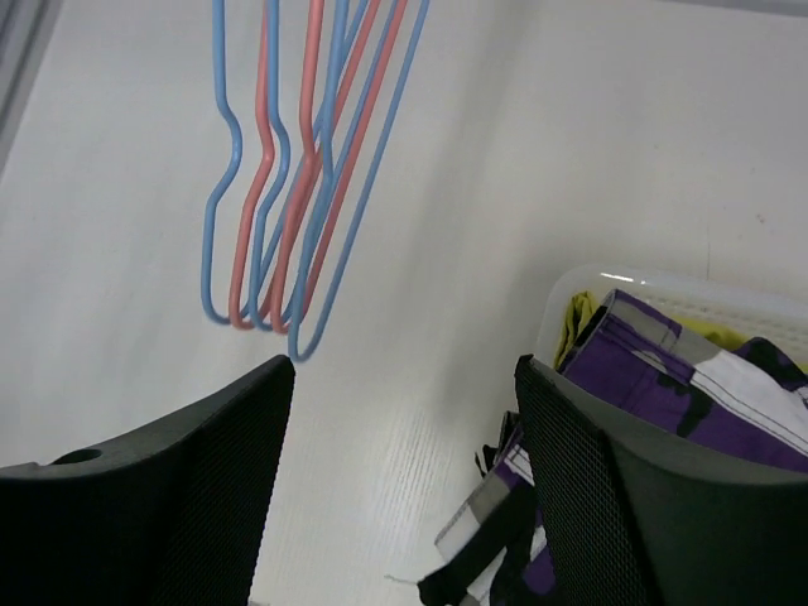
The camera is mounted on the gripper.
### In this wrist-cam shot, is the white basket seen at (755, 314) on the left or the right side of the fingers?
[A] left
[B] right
[B] right

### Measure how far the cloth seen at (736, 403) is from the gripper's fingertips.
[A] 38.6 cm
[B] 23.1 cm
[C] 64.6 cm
[B] 23.1 cm

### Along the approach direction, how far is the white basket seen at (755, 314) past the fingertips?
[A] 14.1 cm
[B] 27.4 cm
[A] 14.1 cm

